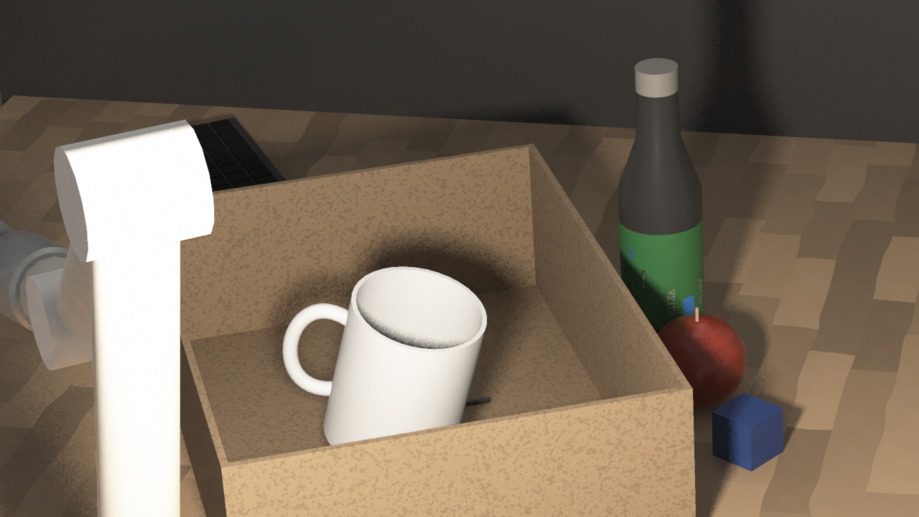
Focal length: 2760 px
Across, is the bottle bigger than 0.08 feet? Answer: yes
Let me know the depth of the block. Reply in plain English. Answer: Estimated at 6.1 feet.
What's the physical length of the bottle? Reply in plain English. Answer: I'd put the bottle at 0.6 feet.
